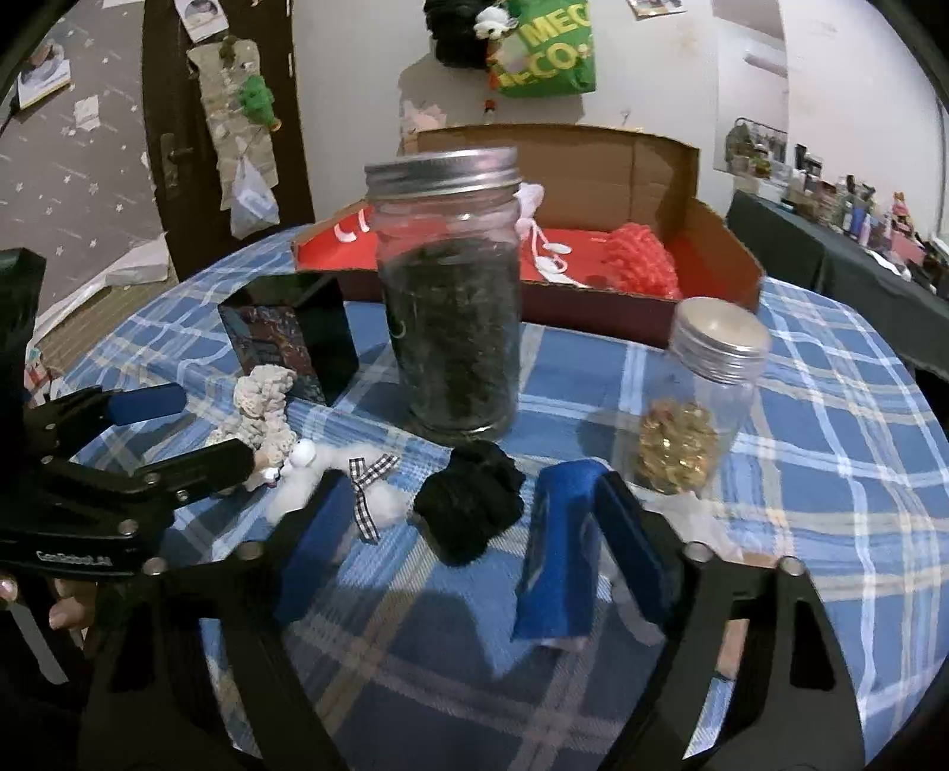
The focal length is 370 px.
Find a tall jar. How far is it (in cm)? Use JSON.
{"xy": [446, 212], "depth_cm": 10.6}
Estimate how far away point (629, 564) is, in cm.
7.9
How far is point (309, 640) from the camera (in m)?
0.098
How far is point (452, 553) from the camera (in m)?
0.126
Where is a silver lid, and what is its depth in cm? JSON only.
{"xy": [423, 175], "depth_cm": 9.8}
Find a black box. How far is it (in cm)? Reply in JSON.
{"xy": [291, 322], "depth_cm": 16.5}
